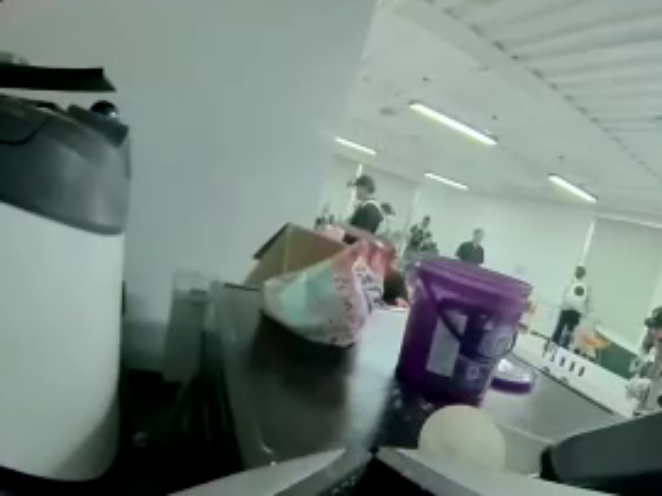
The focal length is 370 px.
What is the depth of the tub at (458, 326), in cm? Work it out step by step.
Actual span ≈ 14.1 cm
Edge pixels: (407, 322), (511, 348)
Apparent span = √((511 − 407)² + (348 − 322)²) = 107 px
Distance = focal length × actual span ÷ apparent span = 370 × 14.1 ÷ 107 = 48.8 cm
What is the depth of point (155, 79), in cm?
121.1
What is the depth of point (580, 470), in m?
0.155
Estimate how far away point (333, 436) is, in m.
0.311
